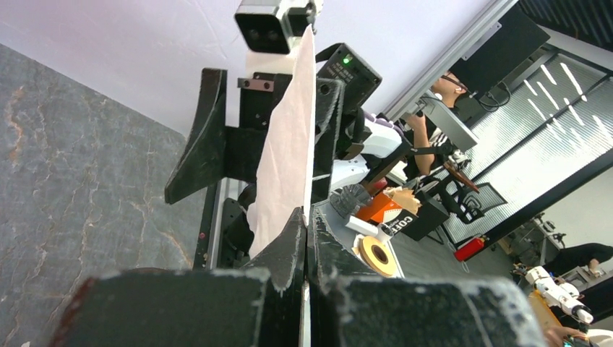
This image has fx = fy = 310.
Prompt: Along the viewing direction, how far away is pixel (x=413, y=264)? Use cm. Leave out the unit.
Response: 292.3

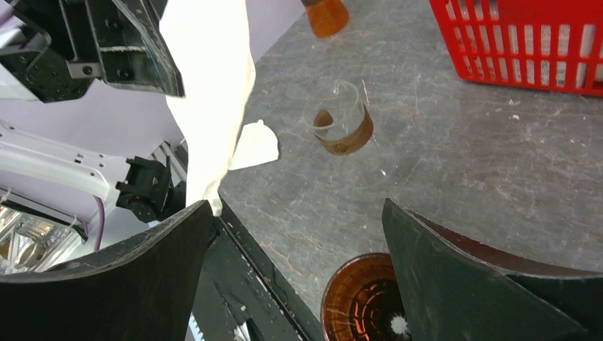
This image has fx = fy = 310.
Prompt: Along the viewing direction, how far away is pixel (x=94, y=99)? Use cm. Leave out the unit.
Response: 67.7

